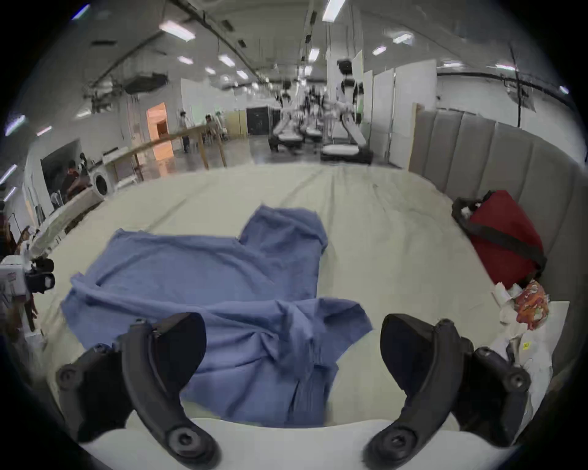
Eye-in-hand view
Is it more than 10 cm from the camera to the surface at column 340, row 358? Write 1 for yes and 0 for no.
1
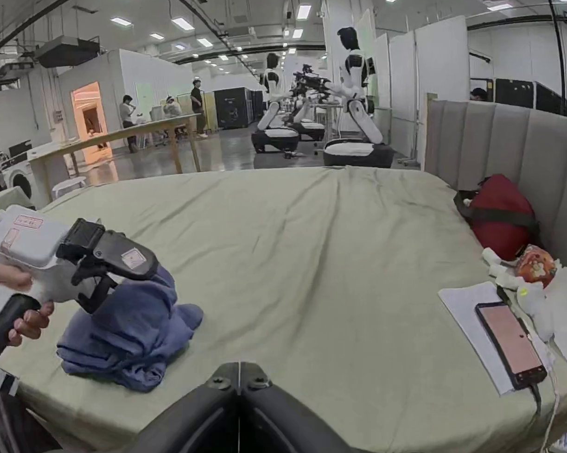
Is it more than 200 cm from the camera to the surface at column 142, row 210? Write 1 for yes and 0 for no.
0
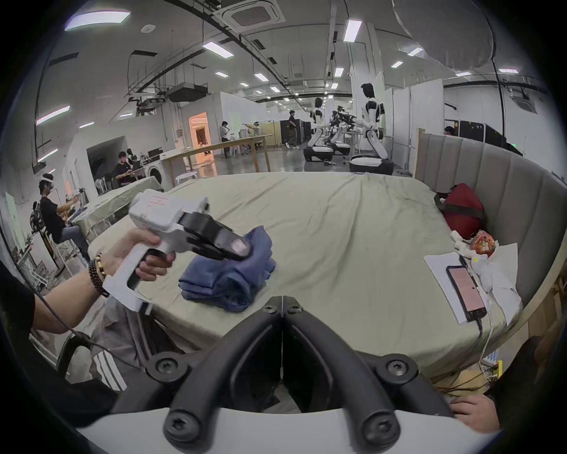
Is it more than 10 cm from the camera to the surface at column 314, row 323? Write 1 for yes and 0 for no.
0
